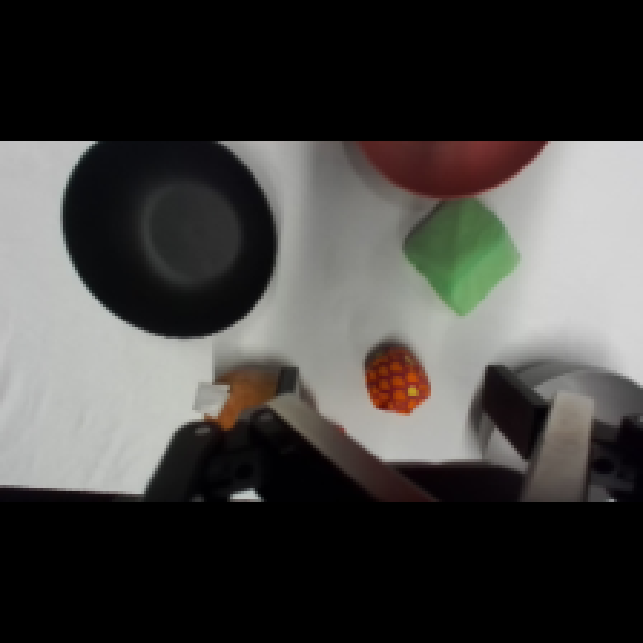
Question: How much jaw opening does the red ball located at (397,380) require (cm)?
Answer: 6.1cm

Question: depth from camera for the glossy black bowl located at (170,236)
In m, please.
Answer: 0.349m

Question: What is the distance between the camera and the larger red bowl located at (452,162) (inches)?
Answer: 12.8in

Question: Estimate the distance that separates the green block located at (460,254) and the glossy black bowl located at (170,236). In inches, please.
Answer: 11.1in

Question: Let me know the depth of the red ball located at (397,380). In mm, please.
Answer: 347mm

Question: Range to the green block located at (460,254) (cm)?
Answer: 31.8cm

